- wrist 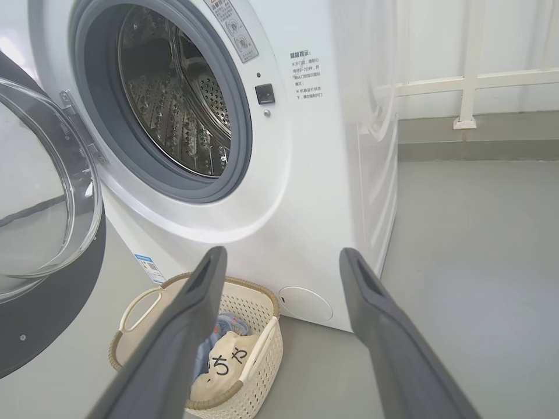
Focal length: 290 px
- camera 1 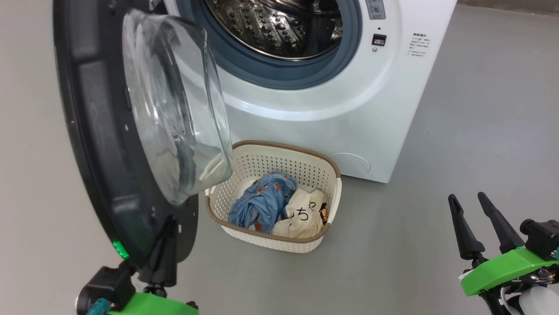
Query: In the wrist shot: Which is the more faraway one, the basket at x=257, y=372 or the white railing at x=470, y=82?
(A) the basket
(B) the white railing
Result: (B)
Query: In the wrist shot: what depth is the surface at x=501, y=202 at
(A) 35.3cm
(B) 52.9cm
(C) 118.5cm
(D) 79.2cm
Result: (D)
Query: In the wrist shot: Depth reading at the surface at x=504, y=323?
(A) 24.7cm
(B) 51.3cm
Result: (B)
